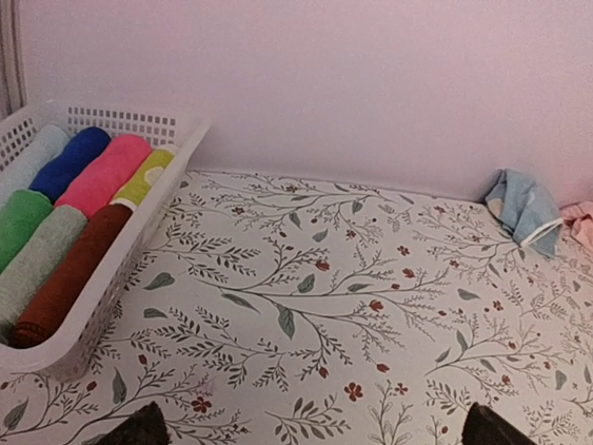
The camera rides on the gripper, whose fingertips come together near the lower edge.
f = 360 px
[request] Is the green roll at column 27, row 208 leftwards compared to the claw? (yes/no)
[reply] Yes
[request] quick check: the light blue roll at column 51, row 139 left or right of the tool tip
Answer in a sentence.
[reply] The light blue roll at column 51, row 139 is positioned to the gripper's left.
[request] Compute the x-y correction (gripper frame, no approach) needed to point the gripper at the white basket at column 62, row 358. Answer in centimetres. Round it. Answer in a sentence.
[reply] The alignment correction needed for the white basket at column 62, row 358 in the gripper's own frame is 14 centimetres to the left and 3 centimetres down.
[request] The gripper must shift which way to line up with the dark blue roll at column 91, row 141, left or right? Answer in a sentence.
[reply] The dark blue roll at column 91, row 141 is positioned to the gripper's left.
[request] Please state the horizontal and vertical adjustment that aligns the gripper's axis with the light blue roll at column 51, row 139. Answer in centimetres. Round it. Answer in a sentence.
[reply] The in-plane displacement from the gripper axis to the light blue roll at column 51, row 139 amounts to 32 centimetres to the left and 6 centimetres up.
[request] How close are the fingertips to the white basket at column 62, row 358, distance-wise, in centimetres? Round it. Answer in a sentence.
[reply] From the fingertips, the distance to the white basket at column 62, row 358 comes to 15 centimetres.
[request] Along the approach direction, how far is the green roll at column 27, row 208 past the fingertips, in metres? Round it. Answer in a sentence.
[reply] Along the tool axis, the green roll at column 27, row 208 sits beyond the tool tip by 0.19 metres.
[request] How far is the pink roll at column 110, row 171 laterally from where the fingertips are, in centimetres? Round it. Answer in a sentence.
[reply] The lateral offset of the pink roll at column 110, row 171 from the gripper fingertips is 21 centimetres to the left.
